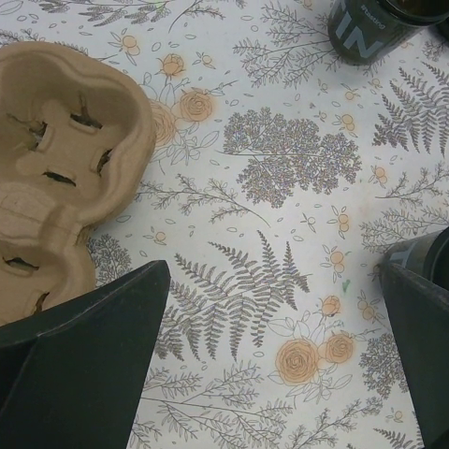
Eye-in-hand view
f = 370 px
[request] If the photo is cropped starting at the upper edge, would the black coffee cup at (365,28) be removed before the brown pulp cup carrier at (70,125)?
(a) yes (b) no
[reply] (a)
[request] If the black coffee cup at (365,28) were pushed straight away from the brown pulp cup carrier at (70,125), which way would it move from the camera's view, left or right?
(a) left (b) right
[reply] (b)
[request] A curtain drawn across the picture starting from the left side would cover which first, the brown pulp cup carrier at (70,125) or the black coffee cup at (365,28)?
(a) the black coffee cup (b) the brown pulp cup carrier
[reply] (b)
